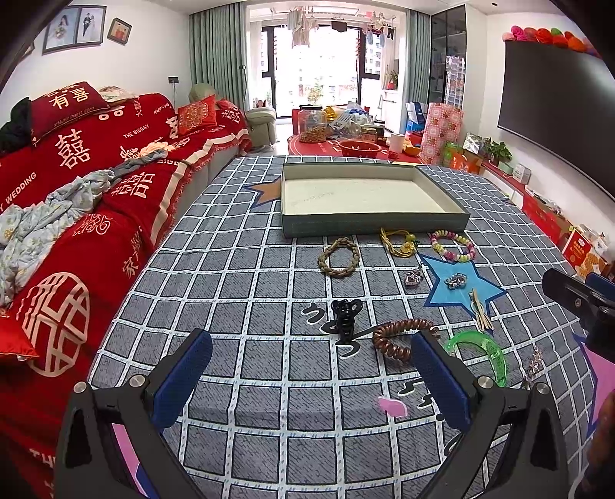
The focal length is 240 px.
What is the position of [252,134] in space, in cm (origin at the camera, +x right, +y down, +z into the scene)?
(-61.6, -137.9, 222.4)

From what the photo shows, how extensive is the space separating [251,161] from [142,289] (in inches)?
17.98

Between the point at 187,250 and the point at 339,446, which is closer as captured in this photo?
the point at 339,446

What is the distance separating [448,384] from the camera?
0.067 m

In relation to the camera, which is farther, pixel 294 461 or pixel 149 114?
pixel 149 114

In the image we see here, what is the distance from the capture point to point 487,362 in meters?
0.165

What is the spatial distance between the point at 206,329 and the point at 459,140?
120.17 inches

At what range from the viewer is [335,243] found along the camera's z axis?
288 mm

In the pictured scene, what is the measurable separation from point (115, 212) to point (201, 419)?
0.892m

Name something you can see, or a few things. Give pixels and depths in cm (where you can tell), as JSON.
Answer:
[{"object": "red-covered sofa", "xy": [96, 150]}, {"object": "bead bracelet", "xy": [452, 246]}, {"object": "empty grey tray", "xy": [374, 225], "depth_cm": 30.5}, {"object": "brown coil tie", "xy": [399, 338]}, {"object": "yellow cord", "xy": [399, 242]}, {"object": "braided bracelet", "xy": [339, 256]}]

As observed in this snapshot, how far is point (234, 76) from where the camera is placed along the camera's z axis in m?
2.406

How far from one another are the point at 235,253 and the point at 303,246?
0.086 meters

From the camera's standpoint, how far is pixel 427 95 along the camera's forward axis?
98.46 inches

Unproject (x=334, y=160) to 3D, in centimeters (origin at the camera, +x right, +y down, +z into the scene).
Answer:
(6.2, -26.2, 56.8)

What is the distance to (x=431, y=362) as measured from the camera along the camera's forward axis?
0.083 m

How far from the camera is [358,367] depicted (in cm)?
17.7

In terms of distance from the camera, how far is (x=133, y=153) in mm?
1152

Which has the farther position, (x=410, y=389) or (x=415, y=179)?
(x=415, y=179)
